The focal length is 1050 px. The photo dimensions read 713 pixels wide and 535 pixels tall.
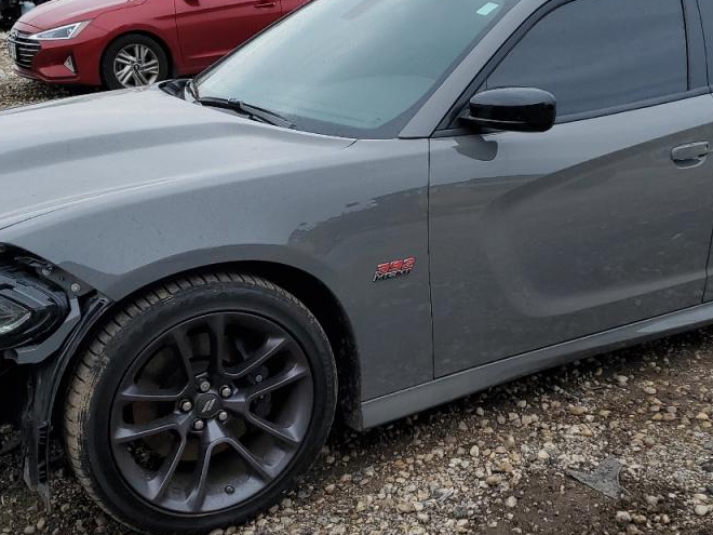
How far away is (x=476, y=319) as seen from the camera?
3447mm

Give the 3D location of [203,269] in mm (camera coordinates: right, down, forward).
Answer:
(-432, 5, 3030)

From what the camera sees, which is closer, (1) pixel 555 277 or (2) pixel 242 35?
(1) pixel 555 277

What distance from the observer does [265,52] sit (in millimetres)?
4159

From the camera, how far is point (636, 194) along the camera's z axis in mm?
3639

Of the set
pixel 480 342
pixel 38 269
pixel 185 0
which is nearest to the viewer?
pixel 38 269

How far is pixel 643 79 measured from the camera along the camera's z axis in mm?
3735

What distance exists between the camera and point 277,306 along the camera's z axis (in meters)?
3.08

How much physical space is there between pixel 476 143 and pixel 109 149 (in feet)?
3.81

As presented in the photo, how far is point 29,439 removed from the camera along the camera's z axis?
2.90 meters

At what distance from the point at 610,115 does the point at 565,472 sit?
1244 millimetres

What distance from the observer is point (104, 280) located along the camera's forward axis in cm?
286

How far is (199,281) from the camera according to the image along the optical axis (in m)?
3.00

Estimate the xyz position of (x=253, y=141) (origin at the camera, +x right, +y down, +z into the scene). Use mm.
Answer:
(-325, -403, 3360)

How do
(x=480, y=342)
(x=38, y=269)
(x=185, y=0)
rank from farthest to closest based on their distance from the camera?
(x=185, y=0) > (x=480, y=342) > (x=38, y=269)

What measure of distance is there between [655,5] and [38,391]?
2529mm

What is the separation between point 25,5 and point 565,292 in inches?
528

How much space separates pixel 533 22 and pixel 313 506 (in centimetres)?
177

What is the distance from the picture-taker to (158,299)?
294cm

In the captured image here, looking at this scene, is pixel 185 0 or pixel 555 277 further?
pixel 185 0

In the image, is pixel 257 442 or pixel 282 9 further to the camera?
pixel 282 9

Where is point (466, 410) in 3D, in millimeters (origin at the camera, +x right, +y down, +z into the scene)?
(409, 528, 3899)

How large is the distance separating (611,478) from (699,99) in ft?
4.69
